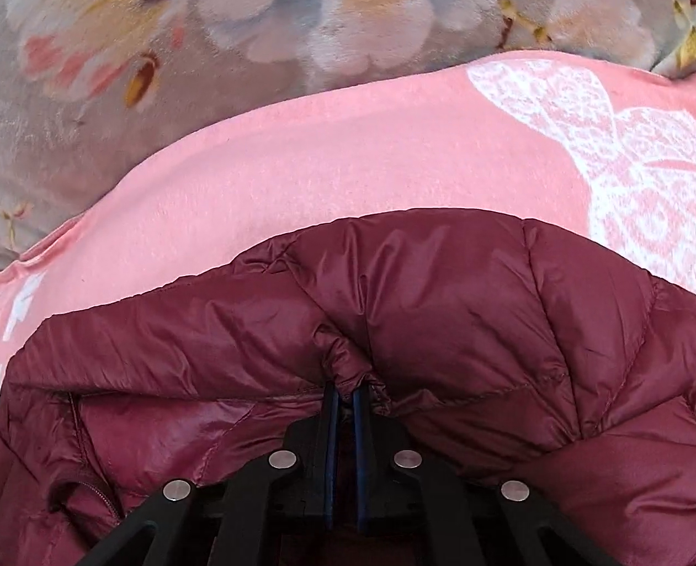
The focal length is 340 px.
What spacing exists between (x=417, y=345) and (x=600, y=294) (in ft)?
0.201

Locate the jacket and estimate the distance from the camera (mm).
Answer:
(461, 313), 93 mm

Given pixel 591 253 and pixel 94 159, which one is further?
pixel 94 159

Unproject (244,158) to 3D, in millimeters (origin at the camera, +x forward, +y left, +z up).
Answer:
(213, 70, 85)

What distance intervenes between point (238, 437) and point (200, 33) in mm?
264

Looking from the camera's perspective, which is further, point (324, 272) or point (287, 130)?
point (287, 130)

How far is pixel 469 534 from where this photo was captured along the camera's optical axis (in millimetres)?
49

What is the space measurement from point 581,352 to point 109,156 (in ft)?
1.243

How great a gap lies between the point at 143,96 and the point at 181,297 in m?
0.213

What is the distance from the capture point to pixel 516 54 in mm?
216

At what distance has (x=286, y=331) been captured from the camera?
0.109 meters

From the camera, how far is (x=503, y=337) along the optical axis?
0.290ft

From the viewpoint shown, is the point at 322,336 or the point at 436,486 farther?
the point at 322,336

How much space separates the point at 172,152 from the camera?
0.860 feet

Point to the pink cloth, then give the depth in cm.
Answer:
(350, 159), 18.4 cm

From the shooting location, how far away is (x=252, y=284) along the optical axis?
0.122 m

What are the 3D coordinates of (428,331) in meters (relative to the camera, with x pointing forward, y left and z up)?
(0.096, -0.023, -0.014)

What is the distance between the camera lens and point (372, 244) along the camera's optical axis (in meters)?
0.112

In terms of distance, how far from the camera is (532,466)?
0.072 metres
